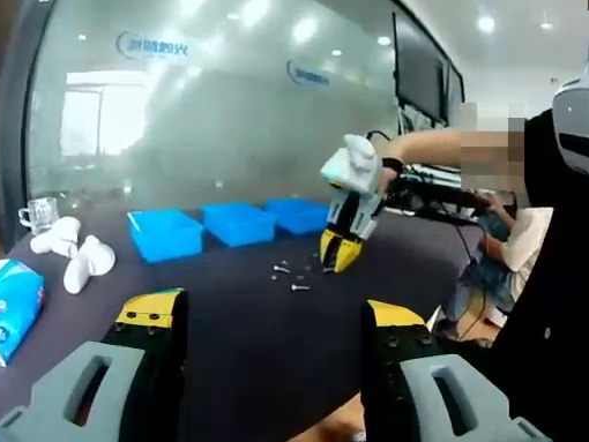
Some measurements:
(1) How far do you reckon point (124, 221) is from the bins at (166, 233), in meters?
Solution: About 0.288 meters.
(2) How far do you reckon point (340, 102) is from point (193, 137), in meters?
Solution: About 0.725 meters.
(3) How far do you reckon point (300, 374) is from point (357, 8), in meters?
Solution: About 1.631 meters.
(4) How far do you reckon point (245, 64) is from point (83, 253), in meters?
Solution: About 0.773 meters.
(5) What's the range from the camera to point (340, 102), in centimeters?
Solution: The depth is 106.0 centimeters.
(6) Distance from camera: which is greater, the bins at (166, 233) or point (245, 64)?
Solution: The more distant is point (245, 64).
